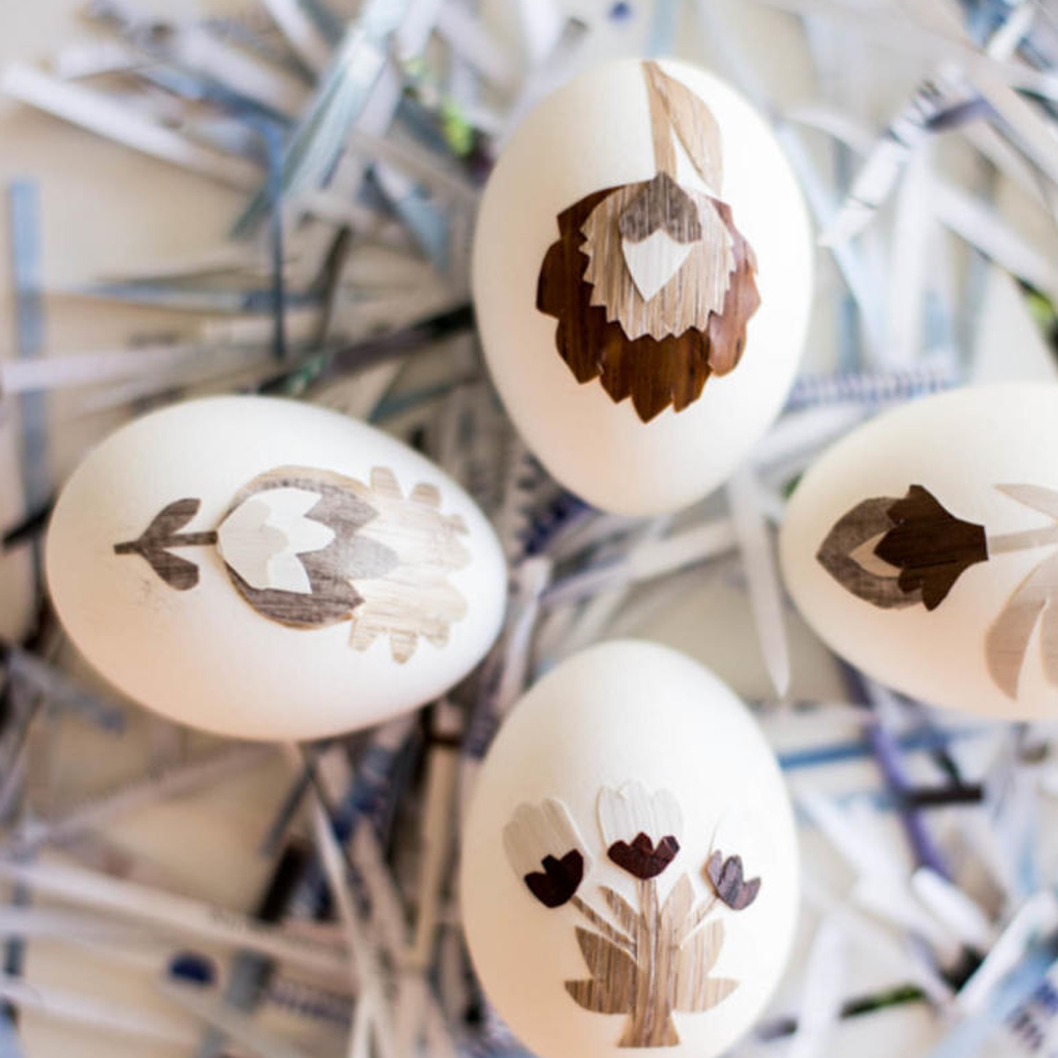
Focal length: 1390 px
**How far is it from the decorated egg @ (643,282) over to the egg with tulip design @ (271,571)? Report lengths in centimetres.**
5.7

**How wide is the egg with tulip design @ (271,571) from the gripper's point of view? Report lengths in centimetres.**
4.2

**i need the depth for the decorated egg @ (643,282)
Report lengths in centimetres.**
16.5

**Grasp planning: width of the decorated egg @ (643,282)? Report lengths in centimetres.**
4.1

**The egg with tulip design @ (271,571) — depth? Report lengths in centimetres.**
16.9

